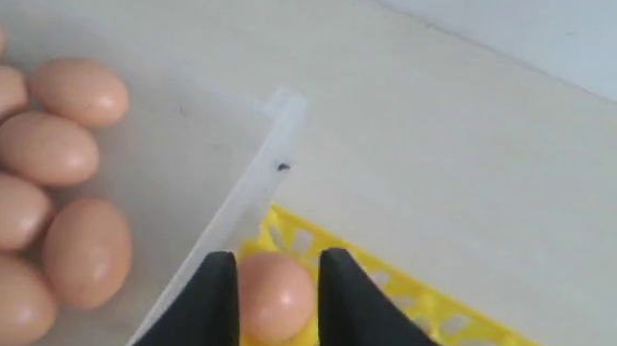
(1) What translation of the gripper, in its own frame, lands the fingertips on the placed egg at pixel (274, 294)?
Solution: 0.1 inches to the right / 2.9 inches down / 3.8 inches forward
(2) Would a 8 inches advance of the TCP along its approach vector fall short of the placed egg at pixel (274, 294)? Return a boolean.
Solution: False
